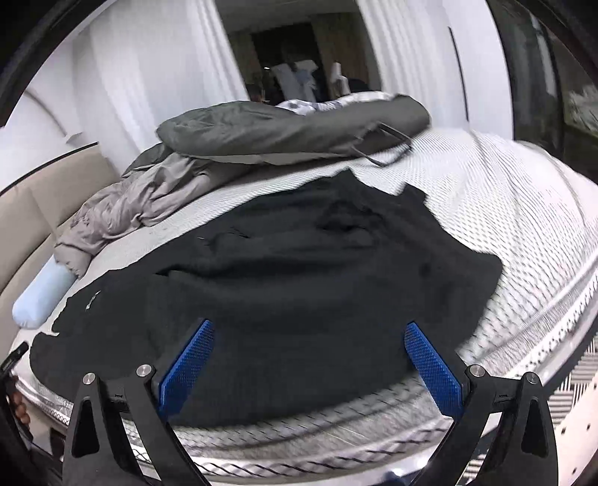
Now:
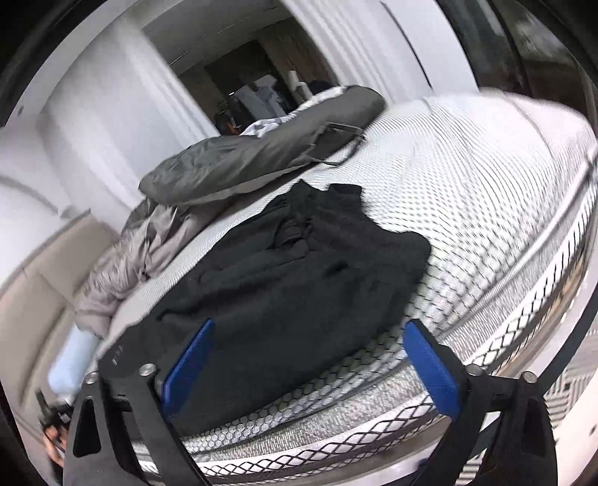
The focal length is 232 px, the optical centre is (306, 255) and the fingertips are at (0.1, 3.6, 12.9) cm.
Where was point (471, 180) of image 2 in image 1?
[520, 221]
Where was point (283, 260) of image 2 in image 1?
[338, 244]
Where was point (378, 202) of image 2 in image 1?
[437, 215]
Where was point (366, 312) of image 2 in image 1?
[448, 320]
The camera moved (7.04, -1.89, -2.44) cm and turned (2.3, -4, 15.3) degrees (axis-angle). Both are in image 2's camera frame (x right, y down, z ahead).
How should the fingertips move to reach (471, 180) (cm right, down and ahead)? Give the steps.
Same point in image 1: (520, 221)
Lens distortion: too large to triangulate
Depth by eye: about 19.3 cm
Right of the camera: about 17.7 cm
Down from the camera: about -8.0 cm
Offset = (right, down, depth) - fingertips = (17.7, -8.0, 19.3) - (0.1, 3.6, 12.9) = (17.6, -11.6, 6.4) cm
Between the fingers? no
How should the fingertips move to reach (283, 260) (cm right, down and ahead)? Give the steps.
Same point in image 1: (338, 244)
Lens distortion: small
Corrected for the turn = (338, 244) rotated by (-2.3, 4, -15.3) degrees = (352, 243)
Parallax in x = 352 - 283 = 69 px
Pixels from centre = 352 - 306 = 46 px
Depth = (focal length * move right - pixels from centre * move ahead) / parallax = (232 * 7.04 - 46 * (-2.44)) / 69 = (1633.28 - (-112.24)) / 69 = 1745.52 / 69 = 25.3 cm
Right of the camera = (x - centre x) * depth / focal length = (283 - 306) * 25.3 / 232 = -2.5 cm
Down from the camera = (y - centre y) * depth / focal length = (260 - 255) * 25.3 / 232 = 0.5 cm
Offset = (right, down, depth) - fingertips = (-2.5, 0.5, 25.3) - (0.1, 3.6, 12.9) = (-2.6, -3.1, 12.4) cm
Between the fingers? no
